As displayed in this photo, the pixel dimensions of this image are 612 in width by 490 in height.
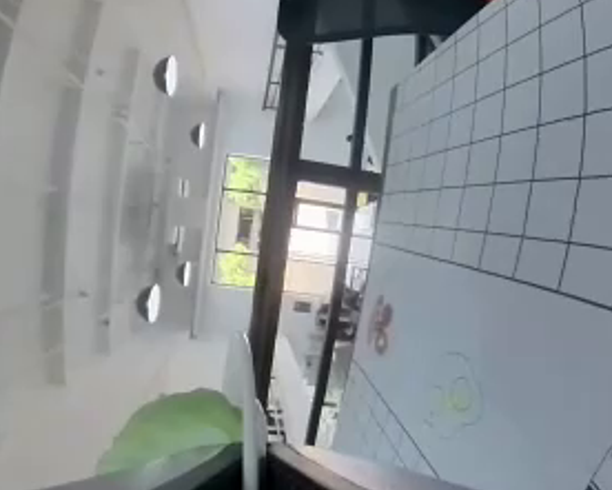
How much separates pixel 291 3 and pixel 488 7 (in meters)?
0.466

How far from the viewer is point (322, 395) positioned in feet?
3.202

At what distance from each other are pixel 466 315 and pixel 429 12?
67.3 centimetres

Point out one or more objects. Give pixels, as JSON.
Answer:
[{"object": "plate", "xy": [251, 433]}, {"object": "vegetable", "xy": [165, 429]}]

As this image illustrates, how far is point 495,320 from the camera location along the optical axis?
1.321ft

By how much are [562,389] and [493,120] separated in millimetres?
363

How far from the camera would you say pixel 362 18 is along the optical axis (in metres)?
0.709

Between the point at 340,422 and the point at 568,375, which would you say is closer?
the point at 568,375

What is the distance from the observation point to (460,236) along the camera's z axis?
50.7 centimetres

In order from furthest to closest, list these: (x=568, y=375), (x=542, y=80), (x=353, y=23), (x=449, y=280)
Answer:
(x=353, y=23)
(x=449, y=280)
(x=542, y=80)
(x=568, y=375)

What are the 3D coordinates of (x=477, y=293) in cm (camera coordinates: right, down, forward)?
(24.1, 6.5, 44.6)

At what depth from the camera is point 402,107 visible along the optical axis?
76.1 centimetres

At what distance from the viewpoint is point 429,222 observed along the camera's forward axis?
23.64 inches

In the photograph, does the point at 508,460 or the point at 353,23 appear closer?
the point at 508,460

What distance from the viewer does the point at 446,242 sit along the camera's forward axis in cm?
54.0

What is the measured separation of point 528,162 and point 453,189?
0.533 ft

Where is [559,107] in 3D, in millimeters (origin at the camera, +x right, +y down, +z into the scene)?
(294, -161, 334)

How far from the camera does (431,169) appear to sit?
24.20 inches
